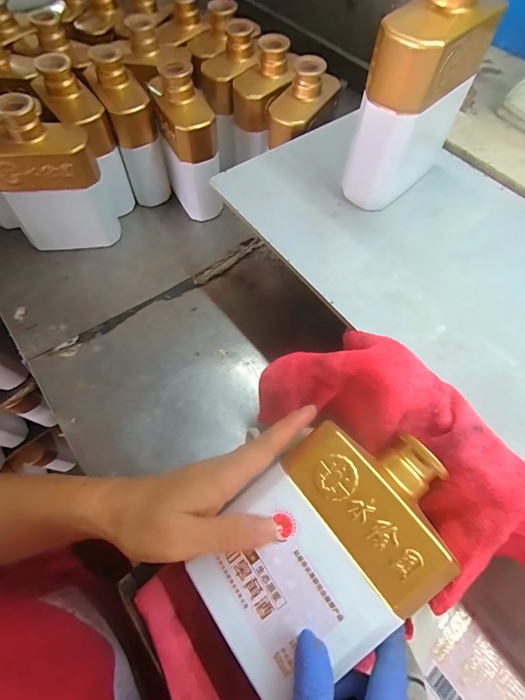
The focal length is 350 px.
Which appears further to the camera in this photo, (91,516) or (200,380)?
(200,380)

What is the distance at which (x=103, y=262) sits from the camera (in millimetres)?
469

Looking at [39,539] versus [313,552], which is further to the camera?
[39,539]

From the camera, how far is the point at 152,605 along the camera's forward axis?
0.820 ft

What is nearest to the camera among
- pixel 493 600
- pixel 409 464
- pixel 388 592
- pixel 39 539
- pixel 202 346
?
pixel 388 592

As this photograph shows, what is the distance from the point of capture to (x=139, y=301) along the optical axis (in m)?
0.44

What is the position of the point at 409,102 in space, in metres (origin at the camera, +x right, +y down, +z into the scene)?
(0.108, -0.181, 0.259)

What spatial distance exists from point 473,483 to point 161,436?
27.0cm

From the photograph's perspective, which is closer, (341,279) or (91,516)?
(91,516)

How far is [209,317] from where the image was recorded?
17.00 inches

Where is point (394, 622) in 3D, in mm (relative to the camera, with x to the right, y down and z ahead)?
(74, 152, 197)

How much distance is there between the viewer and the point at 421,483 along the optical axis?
22.1 cm

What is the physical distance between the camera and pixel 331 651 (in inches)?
7.65

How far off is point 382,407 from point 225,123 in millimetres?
413

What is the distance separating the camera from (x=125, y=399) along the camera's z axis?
0.37m

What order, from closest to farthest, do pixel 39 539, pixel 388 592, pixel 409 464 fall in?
pixel 388 592 < pixel 409 464 < pixel 39 539

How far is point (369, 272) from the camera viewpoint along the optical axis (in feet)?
1.01

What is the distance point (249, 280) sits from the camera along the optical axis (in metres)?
0.46

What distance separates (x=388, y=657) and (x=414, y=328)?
0.713 feet

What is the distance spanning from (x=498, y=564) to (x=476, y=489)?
151 millimetres

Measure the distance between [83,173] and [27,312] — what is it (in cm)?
17.7

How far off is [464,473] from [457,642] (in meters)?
0.18

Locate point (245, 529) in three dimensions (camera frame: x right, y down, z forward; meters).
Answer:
(-0.010, 0.103, 0.204)
